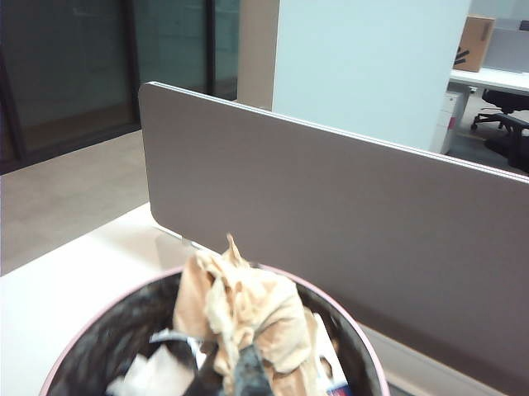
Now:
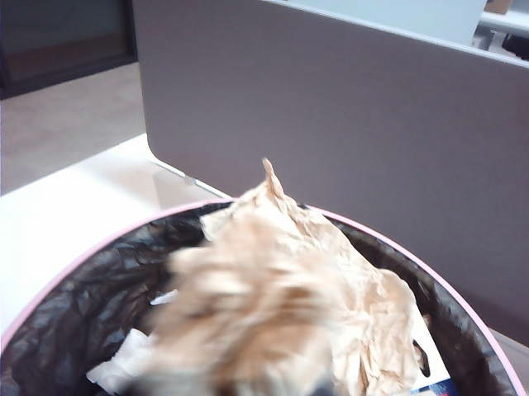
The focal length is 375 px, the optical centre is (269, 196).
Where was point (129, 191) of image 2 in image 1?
[134, 255]
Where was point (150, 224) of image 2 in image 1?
[149, 285]
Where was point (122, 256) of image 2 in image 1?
[130, 308]
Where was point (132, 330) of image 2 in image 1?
[137, 356]
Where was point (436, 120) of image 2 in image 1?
[369, 193]
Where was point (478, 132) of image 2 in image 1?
[399, 201]
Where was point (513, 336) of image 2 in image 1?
[458, 367]
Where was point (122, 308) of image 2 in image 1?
[130, 344]
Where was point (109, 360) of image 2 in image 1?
[121, 379]
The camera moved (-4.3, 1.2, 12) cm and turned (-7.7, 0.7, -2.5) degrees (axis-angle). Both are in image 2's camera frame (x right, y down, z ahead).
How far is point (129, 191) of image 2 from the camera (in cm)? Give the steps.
In image 1: (134, 255)
Lens distortion: small
With the camera's turn undone = (134, 255) rotated by (7.7, -0.7, 2.5) degrees = (129, 198)
Shift in y = 198 - 191 = 7 px, too small to triangulate
Estimated depth ≈ 68.9 cm
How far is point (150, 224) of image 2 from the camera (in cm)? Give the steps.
In image 1: (149, 285)
Lens distortion: small
With the camera's turn undone = (149, 285) rotated by (7.7, -0.7, 2.5) degrees = (144, 228)
Shift in x = 144 - 150 = -6 px, too small to triangulate
Estimated depth ≈ 24.1 cm
